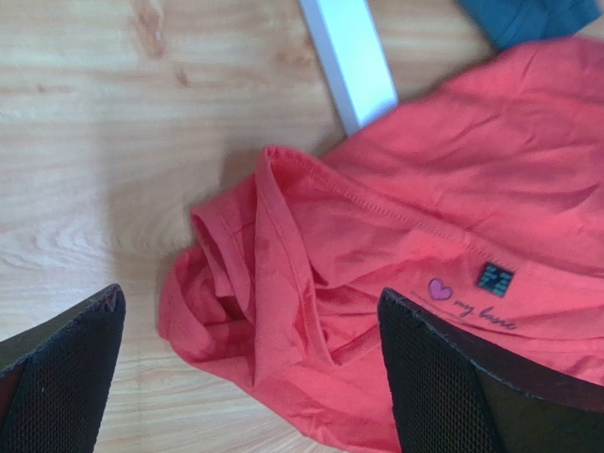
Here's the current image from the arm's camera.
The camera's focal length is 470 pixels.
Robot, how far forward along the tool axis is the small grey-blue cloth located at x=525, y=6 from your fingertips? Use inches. 8.7
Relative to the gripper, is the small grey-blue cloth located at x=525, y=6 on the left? no
